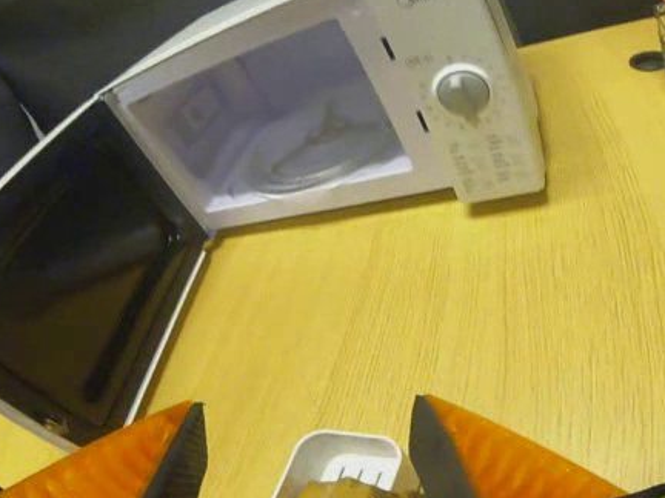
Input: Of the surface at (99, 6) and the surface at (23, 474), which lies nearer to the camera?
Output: Pretty sure it's the surface at (23, 474).
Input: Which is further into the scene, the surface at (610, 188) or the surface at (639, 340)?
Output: Farther: the surface at (610, 188)
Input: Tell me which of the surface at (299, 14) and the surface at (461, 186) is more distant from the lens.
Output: The surface at (461, 186).
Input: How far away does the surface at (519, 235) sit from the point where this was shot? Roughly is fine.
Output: The surface at (519, 235) sits about 39cm away.
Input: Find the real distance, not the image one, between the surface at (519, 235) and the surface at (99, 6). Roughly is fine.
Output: I'd say 94cm.
